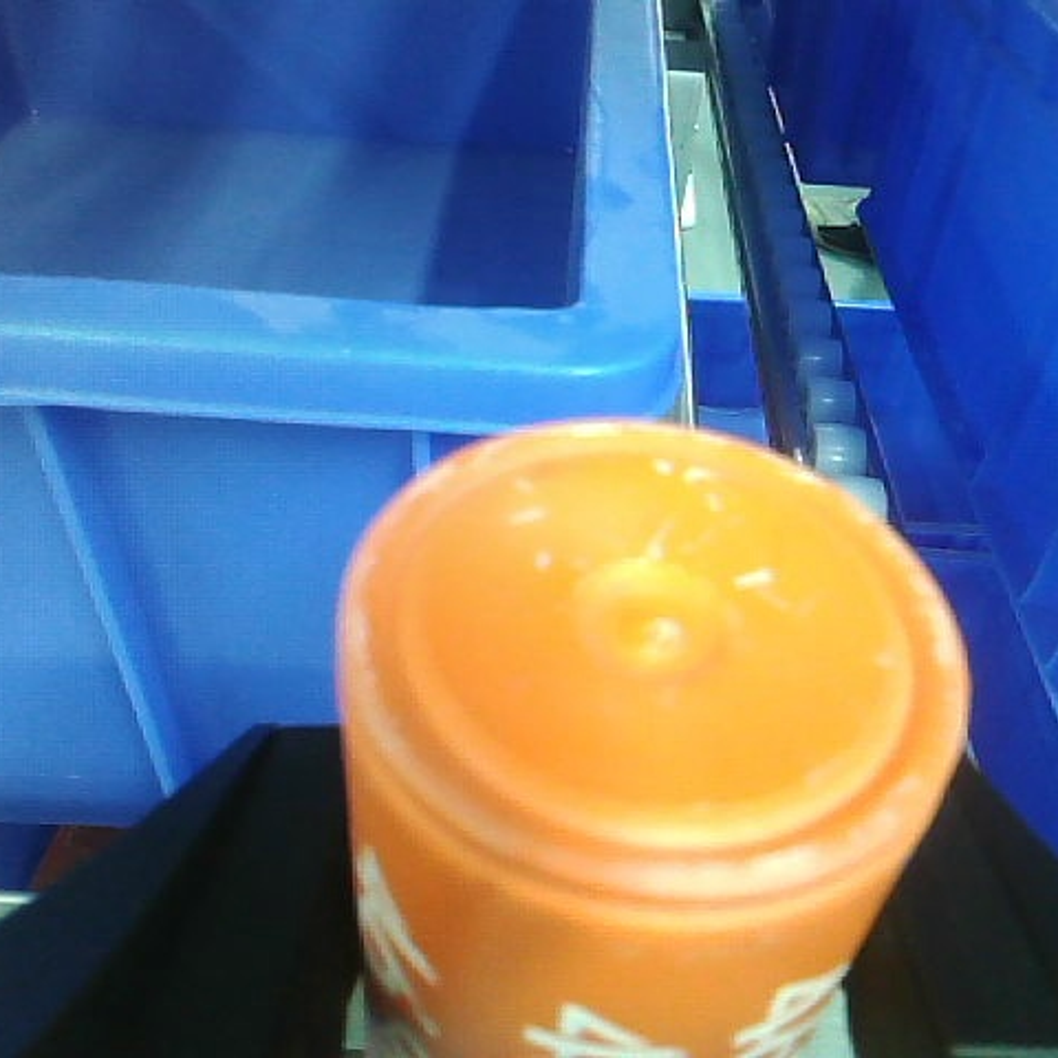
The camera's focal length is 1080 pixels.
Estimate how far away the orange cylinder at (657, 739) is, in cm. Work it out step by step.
Physical span: about 4.3 cm
Edges: (344, 739), (966, 739)
Span in the image = 966 - 344 = 622 px
Distance from the camera = focal length * physical span / span in the image = 1080 * 4.3 / 622 = 7.5 cm
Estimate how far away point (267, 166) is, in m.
0.582
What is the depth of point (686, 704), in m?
0.074
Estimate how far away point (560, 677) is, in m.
0.074
